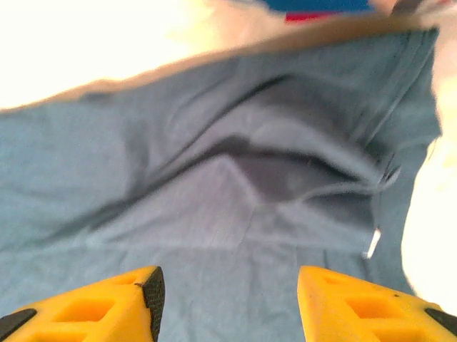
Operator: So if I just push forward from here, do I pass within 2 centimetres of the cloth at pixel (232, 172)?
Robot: yes
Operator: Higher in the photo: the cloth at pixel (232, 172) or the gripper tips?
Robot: the cloth at pixel (232, 172)
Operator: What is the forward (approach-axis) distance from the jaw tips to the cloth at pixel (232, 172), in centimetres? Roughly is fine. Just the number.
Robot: 10
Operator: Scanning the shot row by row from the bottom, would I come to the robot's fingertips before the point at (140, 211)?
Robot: yes
